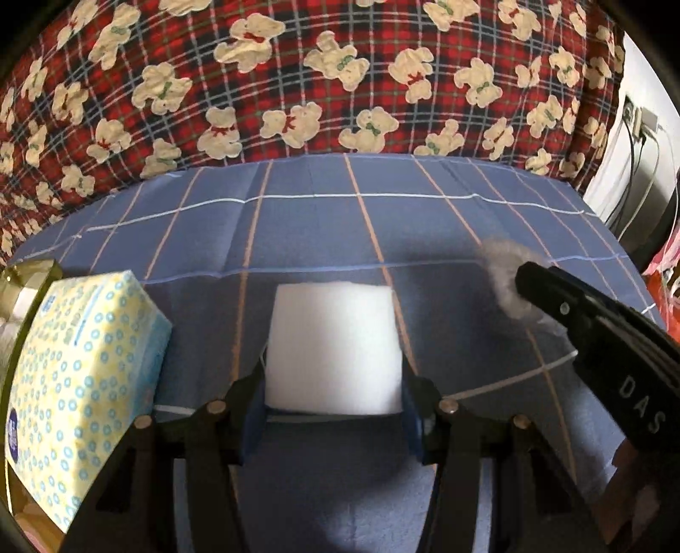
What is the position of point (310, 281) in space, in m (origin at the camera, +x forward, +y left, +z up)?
(0.160, 0.014, 0.006)

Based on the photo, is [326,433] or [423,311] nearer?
[326,433]

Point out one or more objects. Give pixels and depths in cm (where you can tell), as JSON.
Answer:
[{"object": "cotton pack", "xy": [506, 277], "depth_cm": 11.2}, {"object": "white toilet paper roll", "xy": [334, 347], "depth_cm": 10.1}, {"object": "gold-rimmed container", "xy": [26, 281]}, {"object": "blue checked cloth", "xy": [340, 221], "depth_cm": 20.0}]

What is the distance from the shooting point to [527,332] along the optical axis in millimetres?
134

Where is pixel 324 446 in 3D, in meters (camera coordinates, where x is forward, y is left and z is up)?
(0.100, 0.004, -0.069)

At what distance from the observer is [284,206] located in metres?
0.212

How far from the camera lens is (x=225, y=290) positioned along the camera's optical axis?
0.154m

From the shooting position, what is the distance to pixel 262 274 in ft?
0.533

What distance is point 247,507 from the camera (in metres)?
0.079

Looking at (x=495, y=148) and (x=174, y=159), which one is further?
(x=495, y=148)

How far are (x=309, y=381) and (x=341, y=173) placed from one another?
22.5cm

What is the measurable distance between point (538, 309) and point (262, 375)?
5.14 inches

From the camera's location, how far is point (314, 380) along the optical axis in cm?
9.4

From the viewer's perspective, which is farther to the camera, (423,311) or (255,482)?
(423,311)

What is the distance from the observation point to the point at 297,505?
8.1 cm

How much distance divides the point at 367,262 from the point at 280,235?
6.8 cm

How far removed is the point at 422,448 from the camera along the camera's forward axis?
0.065m

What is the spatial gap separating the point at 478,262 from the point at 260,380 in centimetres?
16.9
